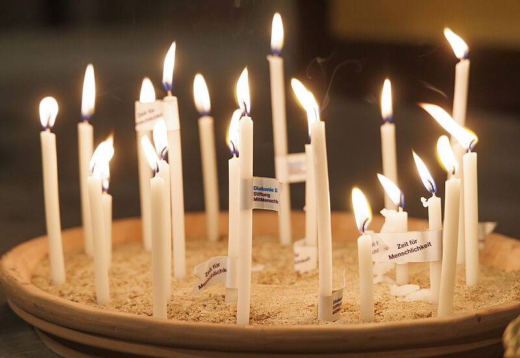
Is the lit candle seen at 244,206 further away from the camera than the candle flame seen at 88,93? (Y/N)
N.
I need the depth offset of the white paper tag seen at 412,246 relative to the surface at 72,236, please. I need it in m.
-0.281m.
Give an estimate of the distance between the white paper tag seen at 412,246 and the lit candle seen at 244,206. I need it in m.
0.138m.
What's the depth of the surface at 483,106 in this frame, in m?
1.381m.
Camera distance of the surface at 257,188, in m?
0.785m.
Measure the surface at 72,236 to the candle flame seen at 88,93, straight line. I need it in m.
0.177m.
